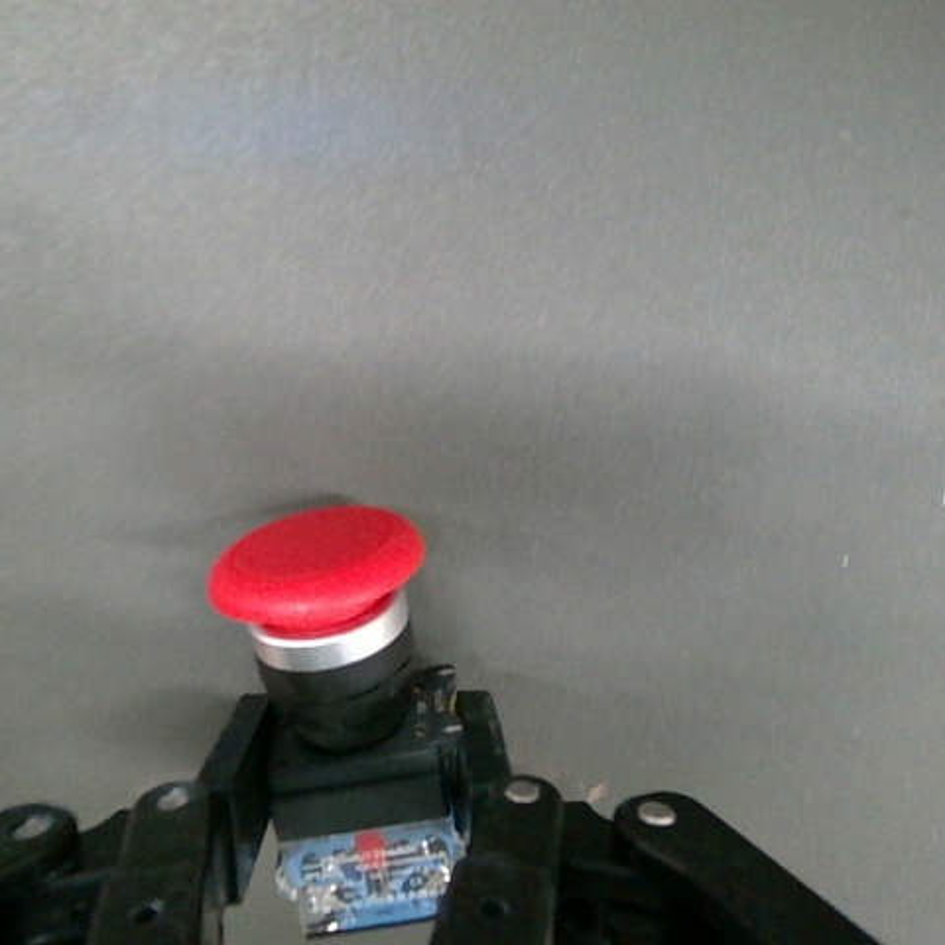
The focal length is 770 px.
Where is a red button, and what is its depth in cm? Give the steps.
Location: (306, 575)
Opposite edges: (210, 599), (424, 546)
Apparent size = sqrt((424 - 210)**2 + (599 - 546)**2) = 220 px
True size ~ 3.9 cm
Depth = focal length * true size / apparent size = 770 * 3.9 / 220 = 13.7 cm
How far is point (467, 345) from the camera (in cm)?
15.0
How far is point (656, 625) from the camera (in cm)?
17.0
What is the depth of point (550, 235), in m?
0.14
